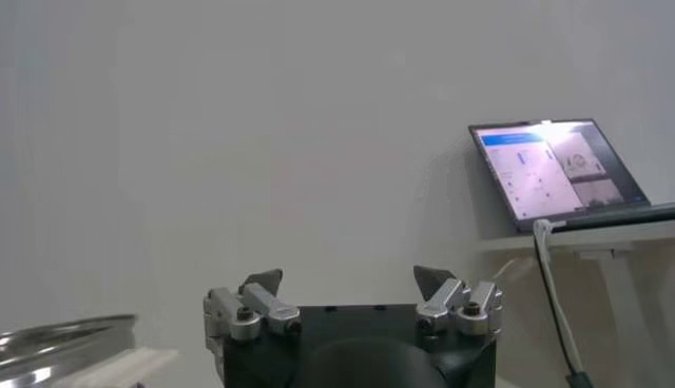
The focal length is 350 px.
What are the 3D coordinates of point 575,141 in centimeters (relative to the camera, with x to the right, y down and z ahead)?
(51.3, -12.7, 74.9)

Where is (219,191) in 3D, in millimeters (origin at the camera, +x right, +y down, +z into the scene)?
(-214, -16, 620)

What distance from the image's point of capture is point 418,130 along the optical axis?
717mm

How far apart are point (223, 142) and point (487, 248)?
0.54 metres

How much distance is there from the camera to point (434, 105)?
73.5cm

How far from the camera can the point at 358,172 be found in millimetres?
674

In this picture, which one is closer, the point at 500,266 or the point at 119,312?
the point at 119,312

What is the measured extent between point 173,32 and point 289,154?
0.31 meters

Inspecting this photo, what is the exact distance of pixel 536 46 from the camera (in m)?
0.82

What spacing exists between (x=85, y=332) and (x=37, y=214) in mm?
296

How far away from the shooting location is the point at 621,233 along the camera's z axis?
42.3cm

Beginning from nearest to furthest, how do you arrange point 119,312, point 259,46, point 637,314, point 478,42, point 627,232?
point 627,232
point 637,314
point 119,312
point 259,46
point 478,42

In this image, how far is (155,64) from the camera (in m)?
0.62

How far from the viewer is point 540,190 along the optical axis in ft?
2.20

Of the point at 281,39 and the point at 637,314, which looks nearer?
the point at 637,314

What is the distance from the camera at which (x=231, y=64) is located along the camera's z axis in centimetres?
64.8

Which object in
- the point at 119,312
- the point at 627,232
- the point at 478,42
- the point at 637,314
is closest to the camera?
the point at 627,232

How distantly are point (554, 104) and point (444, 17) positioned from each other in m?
0.33

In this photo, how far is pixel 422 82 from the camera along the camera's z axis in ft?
2.42

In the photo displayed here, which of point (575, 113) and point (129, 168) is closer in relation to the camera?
point (129, 168)

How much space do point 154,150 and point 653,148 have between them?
1.14 meters

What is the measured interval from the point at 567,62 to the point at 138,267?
1038 mm

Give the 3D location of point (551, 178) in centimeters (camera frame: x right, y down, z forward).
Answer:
(42.1, -4.3, 68.7)
